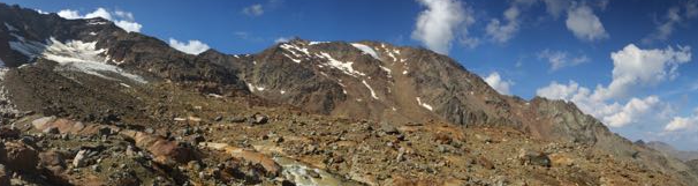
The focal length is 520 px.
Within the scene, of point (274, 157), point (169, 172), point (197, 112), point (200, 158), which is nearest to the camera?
point (169, 172)

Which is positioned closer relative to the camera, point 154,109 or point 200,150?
point 200,150

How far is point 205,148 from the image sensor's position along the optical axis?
24.8 m

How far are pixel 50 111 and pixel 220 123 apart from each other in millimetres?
23027

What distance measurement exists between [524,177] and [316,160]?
9932mm

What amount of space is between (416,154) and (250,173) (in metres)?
10.7

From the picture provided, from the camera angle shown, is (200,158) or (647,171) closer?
(200,158)

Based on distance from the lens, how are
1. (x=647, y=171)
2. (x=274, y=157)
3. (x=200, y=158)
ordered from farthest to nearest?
(x=647, y=171) > (x=274, y=157) > (x=200, y=158)

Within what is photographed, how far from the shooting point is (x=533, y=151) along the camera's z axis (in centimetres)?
2992

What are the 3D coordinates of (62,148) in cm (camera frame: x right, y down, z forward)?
(-974, 188, 1682)

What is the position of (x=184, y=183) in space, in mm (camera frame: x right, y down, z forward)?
(-5412, 2939, 16666)

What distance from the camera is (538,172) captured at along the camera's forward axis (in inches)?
1066

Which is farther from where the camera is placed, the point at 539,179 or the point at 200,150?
the point at 539,179

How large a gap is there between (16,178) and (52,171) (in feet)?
4.12

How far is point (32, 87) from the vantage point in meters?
61.2

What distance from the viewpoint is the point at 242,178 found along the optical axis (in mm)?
18874

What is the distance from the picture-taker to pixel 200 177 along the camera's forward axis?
17.7 metres

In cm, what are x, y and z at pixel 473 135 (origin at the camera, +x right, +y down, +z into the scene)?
(781, 266, 3396)

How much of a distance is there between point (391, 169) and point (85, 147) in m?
13.4

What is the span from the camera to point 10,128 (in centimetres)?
1640

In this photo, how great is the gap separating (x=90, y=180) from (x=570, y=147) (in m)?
27.6

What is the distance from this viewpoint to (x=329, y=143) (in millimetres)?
29001

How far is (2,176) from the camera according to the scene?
11.7m
